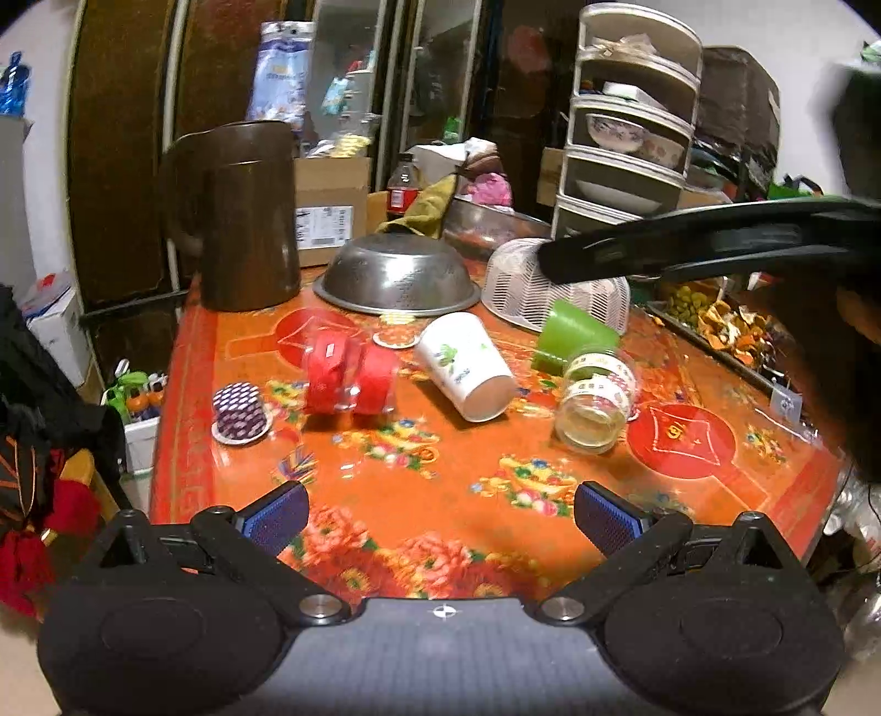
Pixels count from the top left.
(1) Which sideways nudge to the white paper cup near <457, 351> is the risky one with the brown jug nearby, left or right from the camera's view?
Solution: left
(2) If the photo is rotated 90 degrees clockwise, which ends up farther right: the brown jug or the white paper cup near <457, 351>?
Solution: the brown jug
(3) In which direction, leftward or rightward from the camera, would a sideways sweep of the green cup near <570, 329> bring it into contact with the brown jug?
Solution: leftward
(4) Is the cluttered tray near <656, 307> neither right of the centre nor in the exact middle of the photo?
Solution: no
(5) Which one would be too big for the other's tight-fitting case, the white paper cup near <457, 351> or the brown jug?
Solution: the brown jug
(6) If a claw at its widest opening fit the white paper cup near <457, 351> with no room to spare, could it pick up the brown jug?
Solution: no
